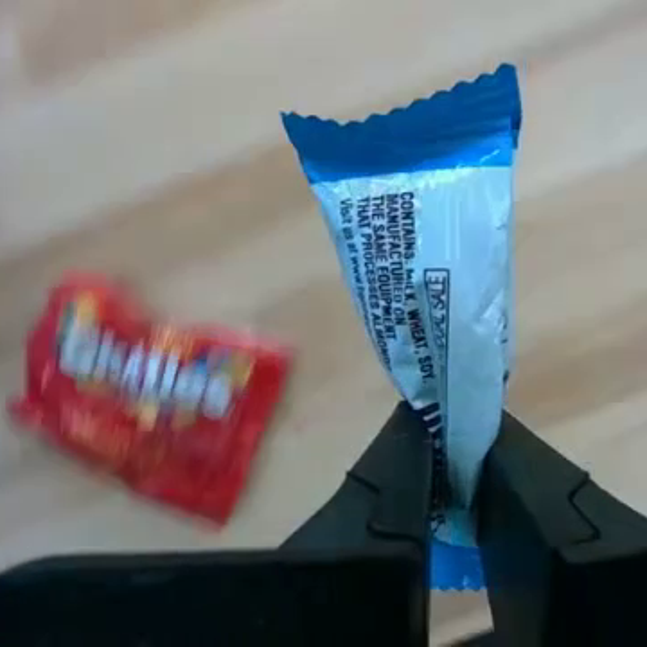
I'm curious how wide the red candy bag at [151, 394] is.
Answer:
5.5 cm.
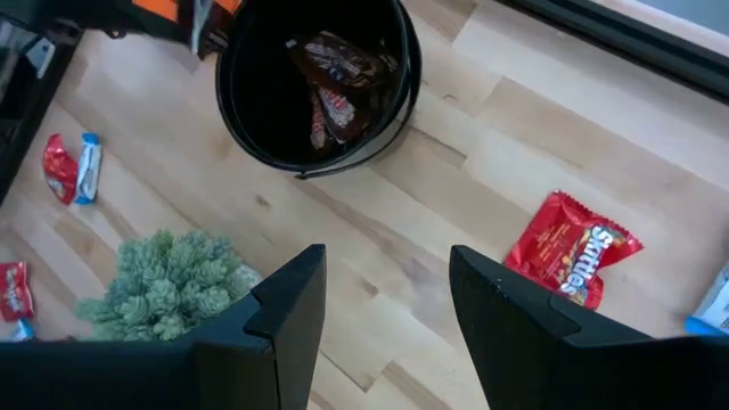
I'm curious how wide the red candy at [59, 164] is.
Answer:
4.0 cm.
